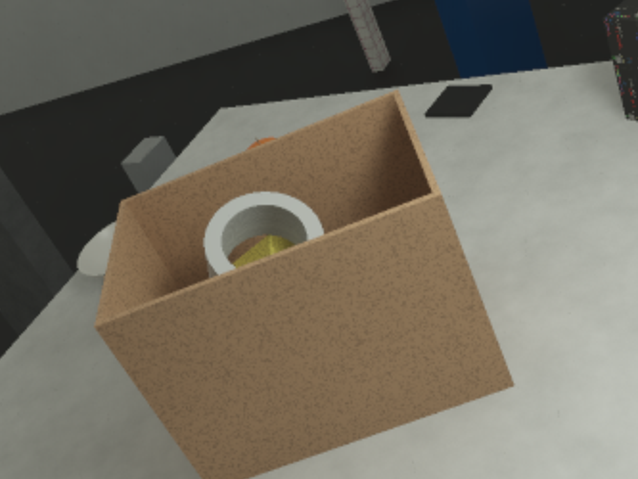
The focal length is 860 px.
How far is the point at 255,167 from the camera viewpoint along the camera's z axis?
85.6 centimetres

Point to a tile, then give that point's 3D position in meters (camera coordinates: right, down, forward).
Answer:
(458,102), at (0.196, -0.193, 1.207)

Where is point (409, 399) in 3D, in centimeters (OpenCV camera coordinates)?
(8.0, 14.3, 78.0)

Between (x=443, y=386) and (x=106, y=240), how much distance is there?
65.0 centimetres

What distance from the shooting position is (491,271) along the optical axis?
0.915 m

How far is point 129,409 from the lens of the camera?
3.170ft

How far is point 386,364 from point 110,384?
1.327ft

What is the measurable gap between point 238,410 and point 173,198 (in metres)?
0.229

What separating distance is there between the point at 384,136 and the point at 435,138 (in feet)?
1.093

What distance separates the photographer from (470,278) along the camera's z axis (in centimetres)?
71.1

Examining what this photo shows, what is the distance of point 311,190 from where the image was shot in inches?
34.50

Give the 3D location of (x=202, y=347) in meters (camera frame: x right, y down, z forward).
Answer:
(-0.098, 0.091, 0.726)

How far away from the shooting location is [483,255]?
0.939 m

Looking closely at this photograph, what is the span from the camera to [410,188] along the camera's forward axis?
2.906 ft

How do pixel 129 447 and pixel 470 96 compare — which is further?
pixel 470 96

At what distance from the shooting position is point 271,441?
794 millimetres
